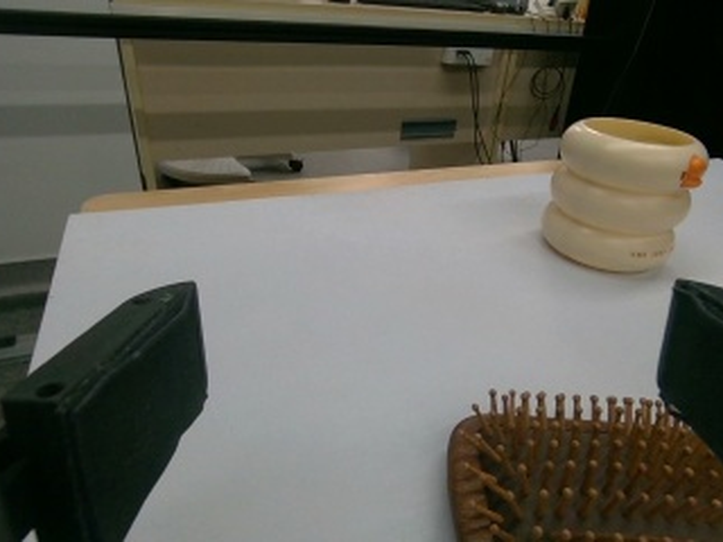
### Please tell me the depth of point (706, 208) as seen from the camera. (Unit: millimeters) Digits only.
503

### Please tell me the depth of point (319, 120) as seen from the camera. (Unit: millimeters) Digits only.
1528

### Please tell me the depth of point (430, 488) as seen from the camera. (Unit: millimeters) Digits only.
201

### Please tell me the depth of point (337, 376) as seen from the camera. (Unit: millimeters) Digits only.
258

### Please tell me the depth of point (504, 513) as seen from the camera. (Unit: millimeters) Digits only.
186

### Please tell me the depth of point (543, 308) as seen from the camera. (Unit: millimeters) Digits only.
324

